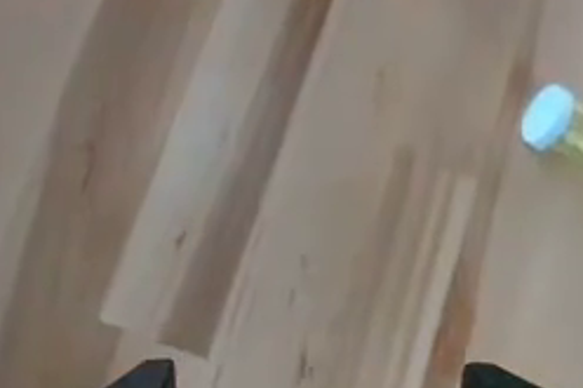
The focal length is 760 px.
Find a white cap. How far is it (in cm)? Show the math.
Position in the image: (553, 106)
Edge pixels: (534, 146), (563, 87)
Size in the image = sqrt((563 - 534)^2 + (146 - 87)^2) = 66 px
Actual size ≈ 2.7 cm
Distance from the camera = focal length * actual size / size in the image = 760 * 2.7 / 66 = 31.1 cm
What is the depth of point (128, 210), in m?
0.292
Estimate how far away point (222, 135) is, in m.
0.306
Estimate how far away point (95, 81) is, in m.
0.296
